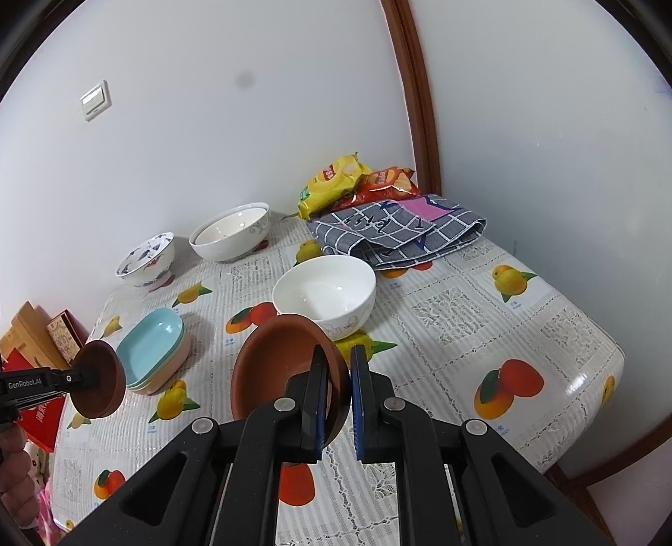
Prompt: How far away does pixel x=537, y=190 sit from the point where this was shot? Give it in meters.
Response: roughly 0.375 m

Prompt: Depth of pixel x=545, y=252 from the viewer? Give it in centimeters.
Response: roughly 40.3 cm

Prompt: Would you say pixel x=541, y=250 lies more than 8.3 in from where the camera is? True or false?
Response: true

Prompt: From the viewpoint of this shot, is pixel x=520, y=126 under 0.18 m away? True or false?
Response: false

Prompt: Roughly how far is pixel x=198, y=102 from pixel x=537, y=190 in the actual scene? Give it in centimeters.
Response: roughly 74.6 cm

